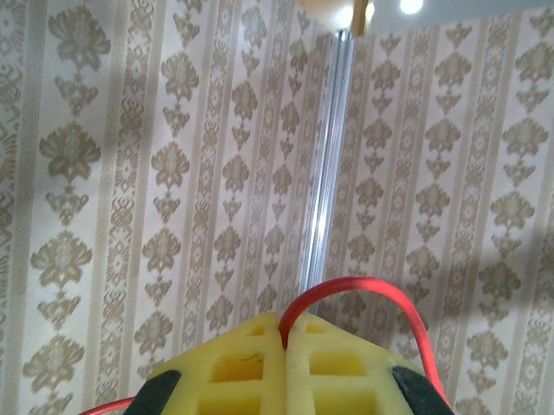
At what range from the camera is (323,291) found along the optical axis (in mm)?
83

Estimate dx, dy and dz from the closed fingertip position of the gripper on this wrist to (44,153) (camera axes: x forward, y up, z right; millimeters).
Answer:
(292, 97, -274)

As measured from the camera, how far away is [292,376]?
63 millimetres

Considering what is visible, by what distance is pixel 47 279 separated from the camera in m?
0.406

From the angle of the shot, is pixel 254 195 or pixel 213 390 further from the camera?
pixel 254 195

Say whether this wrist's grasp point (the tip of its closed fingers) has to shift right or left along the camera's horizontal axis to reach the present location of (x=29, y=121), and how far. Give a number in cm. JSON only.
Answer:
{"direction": "left", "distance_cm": 27.9}

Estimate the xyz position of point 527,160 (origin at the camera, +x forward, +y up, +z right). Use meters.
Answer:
(0.607, 0.087, 0.451)

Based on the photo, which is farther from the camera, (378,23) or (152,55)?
(378,23)

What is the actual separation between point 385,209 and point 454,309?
0.815 feet

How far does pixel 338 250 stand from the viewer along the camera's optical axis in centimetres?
83.3

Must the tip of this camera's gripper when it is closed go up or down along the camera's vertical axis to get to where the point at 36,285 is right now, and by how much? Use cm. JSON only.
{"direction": "down", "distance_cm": 5.9}

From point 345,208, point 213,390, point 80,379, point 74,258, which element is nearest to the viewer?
point 213,390

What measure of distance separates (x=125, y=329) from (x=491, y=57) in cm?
80.7

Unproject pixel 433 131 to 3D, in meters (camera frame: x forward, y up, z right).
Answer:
(0.705, 0.160, 0.322)

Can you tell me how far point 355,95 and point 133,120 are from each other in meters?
0.540

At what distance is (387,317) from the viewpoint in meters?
0.758

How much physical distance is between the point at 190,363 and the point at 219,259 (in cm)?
57.5

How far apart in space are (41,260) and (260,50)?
0.497 meters

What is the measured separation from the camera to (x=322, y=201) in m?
0.841

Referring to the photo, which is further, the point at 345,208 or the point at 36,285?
the point at 345,208

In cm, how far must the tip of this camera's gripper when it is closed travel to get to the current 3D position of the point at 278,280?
70.6

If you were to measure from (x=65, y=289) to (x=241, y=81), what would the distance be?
430 millimetres

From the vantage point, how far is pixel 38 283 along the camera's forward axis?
15.74 inches

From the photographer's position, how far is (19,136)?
365 mm

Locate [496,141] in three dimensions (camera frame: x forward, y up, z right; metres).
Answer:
(0.636, 0.127, 0.413)

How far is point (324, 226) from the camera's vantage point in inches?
33.31

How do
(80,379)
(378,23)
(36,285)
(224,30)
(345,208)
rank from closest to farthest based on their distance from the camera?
(36,285), (80,379), (224,30), (345,208), (378,23)
